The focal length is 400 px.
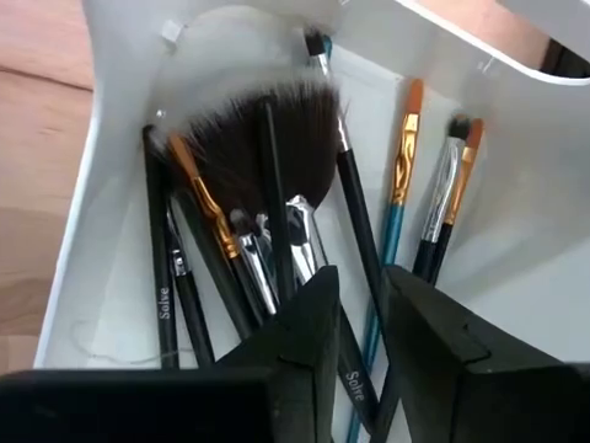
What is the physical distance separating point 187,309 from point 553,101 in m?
0.129

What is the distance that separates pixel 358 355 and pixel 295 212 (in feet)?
0.236

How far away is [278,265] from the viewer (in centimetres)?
12.6

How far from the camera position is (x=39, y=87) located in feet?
0.394

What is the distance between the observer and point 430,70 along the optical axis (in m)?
0.125

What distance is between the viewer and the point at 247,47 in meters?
0.124

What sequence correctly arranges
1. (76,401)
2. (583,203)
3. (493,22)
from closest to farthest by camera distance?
1. (76,401)
2. (583,203)
3. (493,22)

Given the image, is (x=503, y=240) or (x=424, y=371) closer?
(x=424, y=371)

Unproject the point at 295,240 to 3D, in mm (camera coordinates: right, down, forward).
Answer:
(0, 6, 130)

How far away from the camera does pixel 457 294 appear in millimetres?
156

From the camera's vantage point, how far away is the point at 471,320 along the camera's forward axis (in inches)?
2.78

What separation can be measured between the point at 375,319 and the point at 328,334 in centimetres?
9.2

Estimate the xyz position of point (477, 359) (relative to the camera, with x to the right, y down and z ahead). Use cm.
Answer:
(2.7, 2.1, 5.8)

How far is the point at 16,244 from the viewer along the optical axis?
0.433ft

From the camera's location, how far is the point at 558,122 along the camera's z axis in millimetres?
113

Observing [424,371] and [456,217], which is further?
[456,217]

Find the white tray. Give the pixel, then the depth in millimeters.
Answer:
(579,234), 116 millimeters
